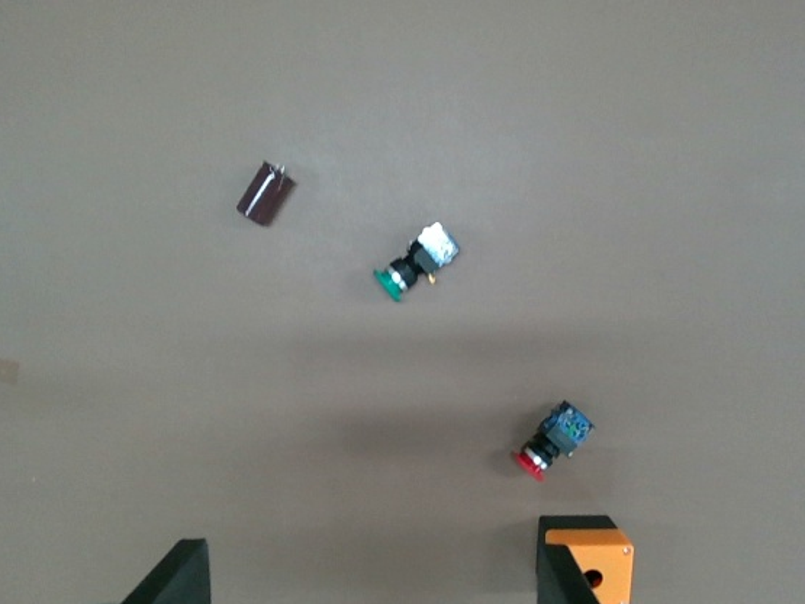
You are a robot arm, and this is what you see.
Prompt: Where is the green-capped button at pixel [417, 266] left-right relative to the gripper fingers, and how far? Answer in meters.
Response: Right: 0.016 meters

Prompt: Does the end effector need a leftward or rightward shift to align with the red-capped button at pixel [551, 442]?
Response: Right

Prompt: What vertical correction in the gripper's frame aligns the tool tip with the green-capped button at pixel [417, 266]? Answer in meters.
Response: Up: 0.095 meters

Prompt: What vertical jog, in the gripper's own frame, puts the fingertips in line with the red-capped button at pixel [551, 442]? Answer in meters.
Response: Down: 0.075 meters

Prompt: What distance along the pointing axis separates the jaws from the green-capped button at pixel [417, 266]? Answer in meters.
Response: 0.366 meters

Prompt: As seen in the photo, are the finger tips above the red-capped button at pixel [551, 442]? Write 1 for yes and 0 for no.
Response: 0

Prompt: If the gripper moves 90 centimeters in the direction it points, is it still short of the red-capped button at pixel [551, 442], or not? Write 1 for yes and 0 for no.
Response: 0

